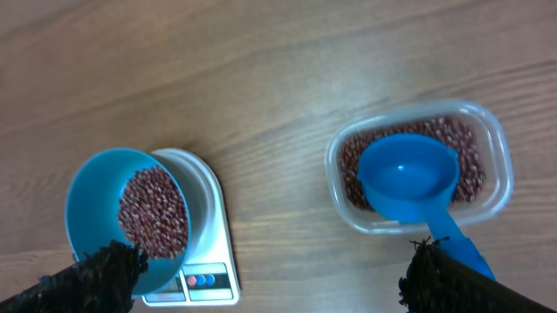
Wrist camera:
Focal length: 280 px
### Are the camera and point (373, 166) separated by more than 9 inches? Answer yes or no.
Yes

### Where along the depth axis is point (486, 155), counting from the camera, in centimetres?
Approximately 26.6 centimetres

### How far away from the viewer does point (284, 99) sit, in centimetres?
Approximately 36.8 centimetres

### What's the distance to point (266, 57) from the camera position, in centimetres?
Approximately 37.1 centimetres

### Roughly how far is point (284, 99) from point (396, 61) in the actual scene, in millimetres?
Approximately 142 millimetres

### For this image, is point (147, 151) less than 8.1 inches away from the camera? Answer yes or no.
No

